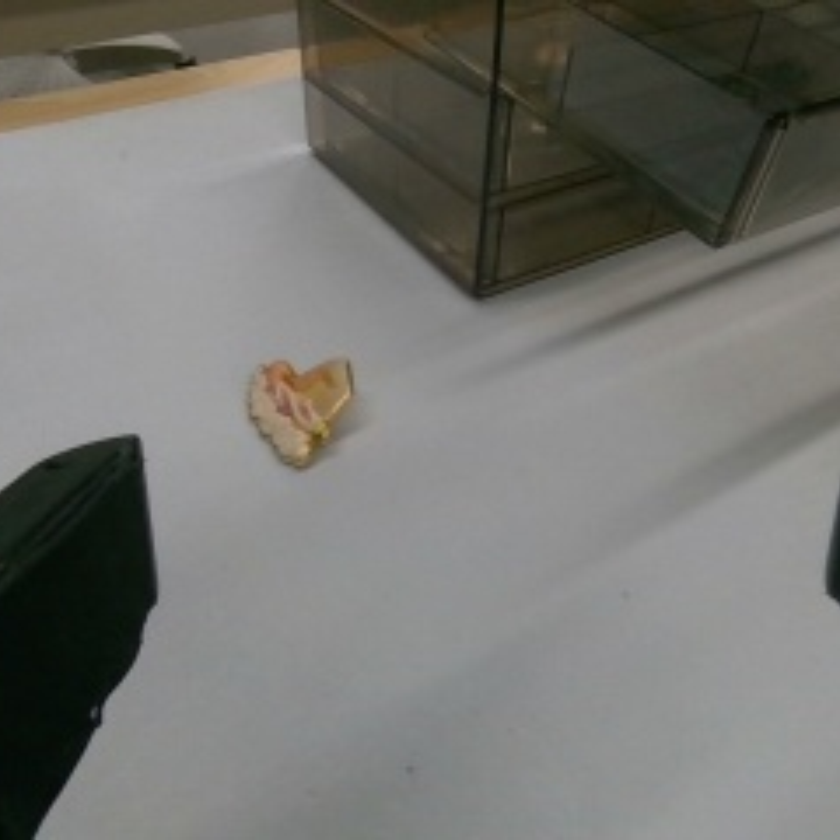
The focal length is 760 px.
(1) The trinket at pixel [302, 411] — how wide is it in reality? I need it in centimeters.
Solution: It's about 2.6 cm across.
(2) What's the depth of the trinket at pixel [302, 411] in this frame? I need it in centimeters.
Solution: Maybe 21.4 cm.
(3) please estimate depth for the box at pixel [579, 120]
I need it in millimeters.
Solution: The box at pixel [579, 120] sits about 200 mm away.
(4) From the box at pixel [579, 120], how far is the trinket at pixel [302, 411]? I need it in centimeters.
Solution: Looks like 10.8 cm.
